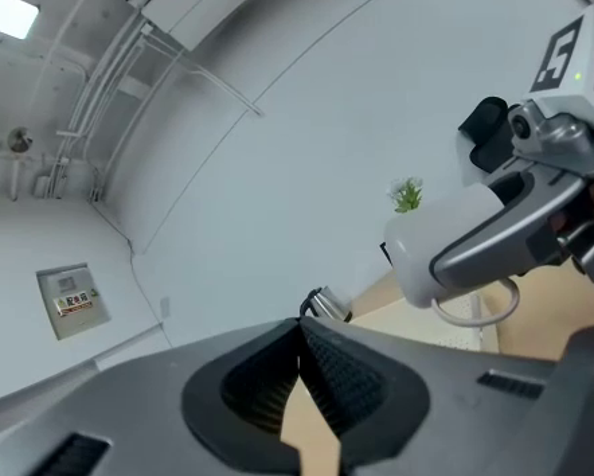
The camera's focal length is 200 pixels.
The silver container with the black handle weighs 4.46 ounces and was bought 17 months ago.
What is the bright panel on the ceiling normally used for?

Lighting the room

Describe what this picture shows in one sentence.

A tilted view past a gripper's black fingers shows another robotic gripper holding a white mug over a table in a white-walled room with pipes along the ceiling.

How far does the camera sit from the spot at (x=120, y=303), in m?

1.31 meters

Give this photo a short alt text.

Robotic gripper holding a white mug

Which is the more distant of the spot at (x=382, y=147) and the spot at (x=214, y=237)?

The spot at (x=214, y=237)

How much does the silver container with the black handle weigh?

It weighs 4.46 ounces.

Say the depth of the spot at (x=168, y=223). Use m.

1.47 meters

